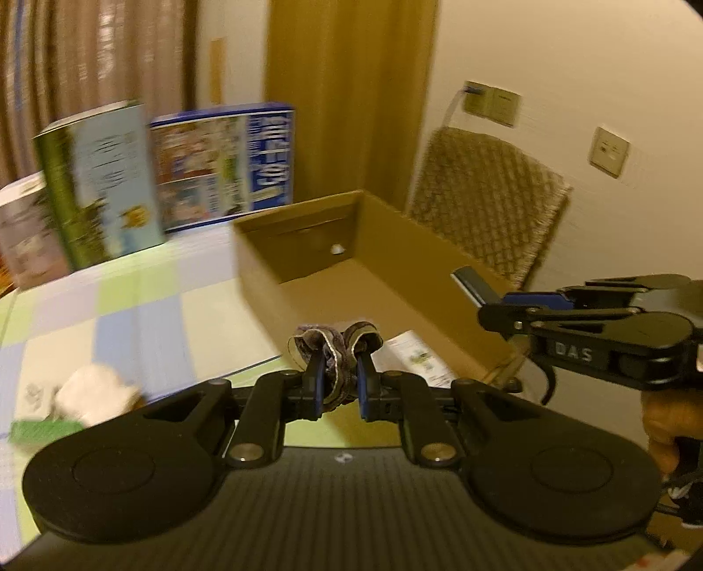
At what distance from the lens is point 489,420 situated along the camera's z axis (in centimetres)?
6.8

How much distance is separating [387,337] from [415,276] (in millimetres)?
95

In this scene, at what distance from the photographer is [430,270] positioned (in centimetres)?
42.9

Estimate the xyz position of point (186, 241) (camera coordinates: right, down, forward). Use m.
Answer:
(-0.296, -0.070, 0.569)

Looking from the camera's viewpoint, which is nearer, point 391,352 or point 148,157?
point 391,352

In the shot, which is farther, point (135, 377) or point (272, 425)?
point (135, 377)

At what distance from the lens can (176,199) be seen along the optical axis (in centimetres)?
55.6

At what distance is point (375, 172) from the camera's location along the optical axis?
91.5 cm

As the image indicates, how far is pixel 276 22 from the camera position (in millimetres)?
517

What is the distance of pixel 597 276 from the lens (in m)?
0.597

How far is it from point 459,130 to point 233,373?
2.545 feet

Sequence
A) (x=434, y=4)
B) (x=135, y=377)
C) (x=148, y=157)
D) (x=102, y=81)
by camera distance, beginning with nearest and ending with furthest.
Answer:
(x=135, y=377) < (x=148, y=157) < (x=434, y=4) < (x=102, y=81)

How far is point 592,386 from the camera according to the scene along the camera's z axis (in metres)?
0.644

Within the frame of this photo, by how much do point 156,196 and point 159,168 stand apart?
0.054 metres

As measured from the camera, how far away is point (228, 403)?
0.088 meters

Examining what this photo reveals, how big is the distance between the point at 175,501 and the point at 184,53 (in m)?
1.495

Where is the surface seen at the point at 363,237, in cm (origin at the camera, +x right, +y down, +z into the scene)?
(3.1, -6.6, 52.5)

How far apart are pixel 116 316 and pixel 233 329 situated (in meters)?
0.192

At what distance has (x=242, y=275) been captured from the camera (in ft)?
1.343

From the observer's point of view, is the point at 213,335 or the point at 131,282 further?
the point at 131,282

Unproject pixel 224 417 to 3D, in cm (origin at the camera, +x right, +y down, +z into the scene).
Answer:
(-3.3, 3.9, 8.2)

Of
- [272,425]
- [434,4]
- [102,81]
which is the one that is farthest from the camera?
[102,81]

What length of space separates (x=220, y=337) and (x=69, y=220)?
352 millimetres
